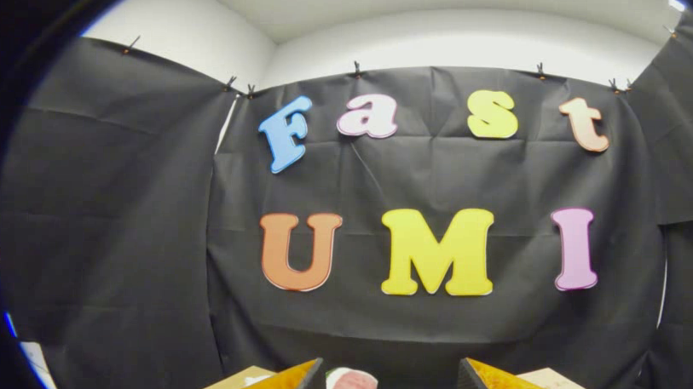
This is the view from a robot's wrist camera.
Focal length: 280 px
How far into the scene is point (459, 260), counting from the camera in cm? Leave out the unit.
76.8
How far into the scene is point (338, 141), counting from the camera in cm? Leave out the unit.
106.6
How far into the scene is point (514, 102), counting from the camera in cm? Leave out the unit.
87.7
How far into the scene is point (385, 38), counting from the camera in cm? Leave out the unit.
128.8
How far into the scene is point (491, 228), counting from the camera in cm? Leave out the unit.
76.5
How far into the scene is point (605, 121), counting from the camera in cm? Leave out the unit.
70.5
